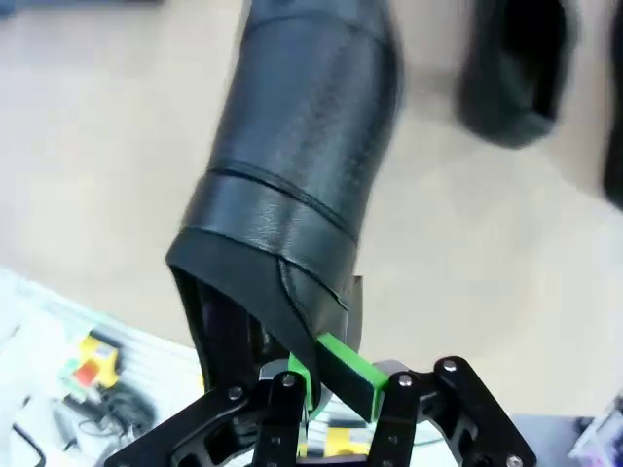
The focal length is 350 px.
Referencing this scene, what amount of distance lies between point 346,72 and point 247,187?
60mm

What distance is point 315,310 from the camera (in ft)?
0.40

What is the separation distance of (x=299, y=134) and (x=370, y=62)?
4.9cm

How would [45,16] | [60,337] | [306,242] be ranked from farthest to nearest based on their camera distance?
[60,337] → [45,16] → [306,242]

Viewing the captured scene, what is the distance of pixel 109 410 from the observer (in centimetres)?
62.8

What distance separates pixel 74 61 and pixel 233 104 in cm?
29.7

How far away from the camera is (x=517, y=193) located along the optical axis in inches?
11.17

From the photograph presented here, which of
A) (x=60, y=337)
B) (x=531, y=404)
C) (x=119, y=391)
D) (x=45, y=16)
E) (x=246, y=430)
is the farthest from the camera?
(x=119, y=391)

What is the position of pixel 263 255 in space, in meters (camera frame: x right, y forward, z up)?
(-0.016, 0.112, -0.005)

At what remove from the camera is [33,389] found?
47.5 cm

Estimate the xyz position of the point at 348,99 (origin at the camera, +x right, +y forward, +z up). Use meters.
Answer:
(0.014, 0.127, 0.054)

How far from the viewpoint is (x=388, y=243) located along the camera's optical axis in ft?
1.03

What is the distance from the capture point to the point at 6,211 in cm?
35.2

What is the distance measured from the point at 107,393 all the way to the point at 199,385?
23.4 cm

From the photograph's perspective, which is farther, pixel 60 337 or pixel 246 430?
pixel 60 337

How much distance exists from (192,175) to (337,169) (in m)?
0.22

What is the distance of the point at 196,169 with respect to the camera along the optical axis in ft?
1.01

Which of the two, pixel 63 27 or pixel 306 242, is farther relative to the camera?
pixel 63 27

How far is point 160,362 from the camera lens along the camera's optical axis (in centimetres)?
59.1

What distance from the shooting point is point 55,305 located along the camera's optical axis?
1.910ft

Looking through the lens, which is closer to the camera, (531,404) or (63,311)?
(531,404)

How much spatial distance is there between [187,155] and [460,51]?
25.7cm

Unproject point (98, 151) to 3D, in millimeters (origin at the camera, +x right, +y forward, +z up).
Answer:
(-219, 310, 91)
